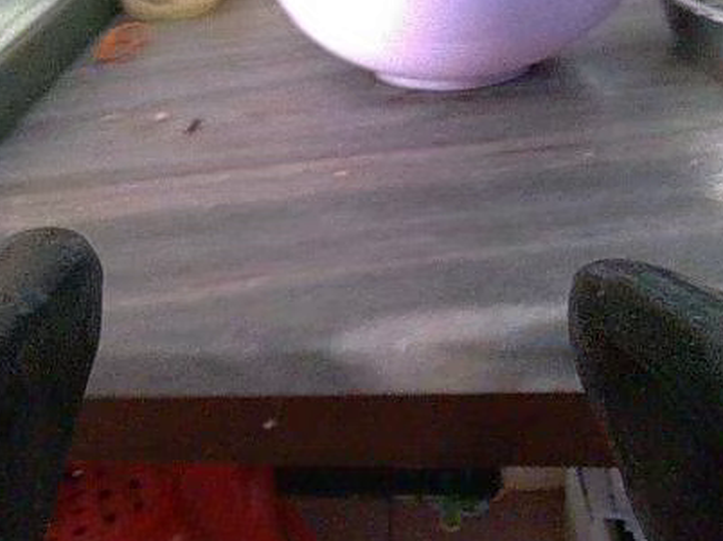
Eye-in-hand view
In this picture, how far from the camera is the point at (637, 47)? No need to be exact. 26 cm
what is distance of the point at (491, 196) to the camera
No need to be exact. 20 cm
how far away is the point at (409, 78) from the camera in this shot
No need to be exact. 25 cm
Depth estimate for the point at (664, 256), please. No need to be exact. 17 cm
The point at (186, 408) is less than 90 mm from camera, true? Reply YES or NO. NO
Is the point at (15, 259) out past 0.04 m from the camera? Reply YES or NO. YES
